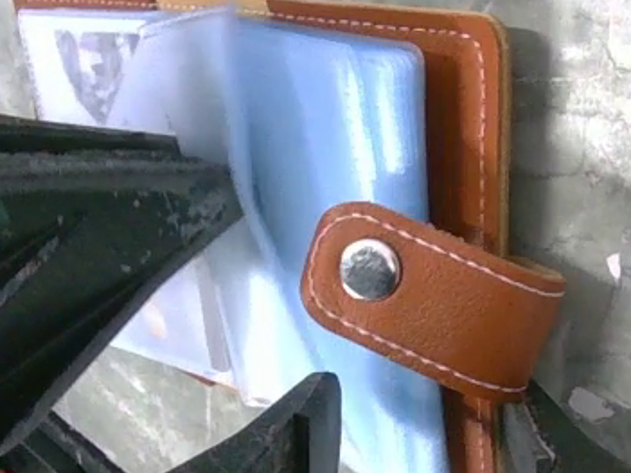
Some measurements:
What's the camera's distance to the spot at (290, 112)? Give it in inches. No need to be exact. 6 inches
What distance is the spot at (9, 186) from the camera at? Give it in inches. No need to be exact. 6 inches
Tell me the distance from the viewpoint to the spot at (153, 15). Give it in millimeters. 179 millimeters
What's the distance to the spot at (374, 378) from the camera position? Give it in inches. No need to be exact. 6 inches
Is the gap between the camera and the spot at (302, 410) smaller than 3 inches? no
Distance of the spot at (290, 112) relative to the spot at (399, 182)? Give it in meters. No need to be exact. 0.03 meters
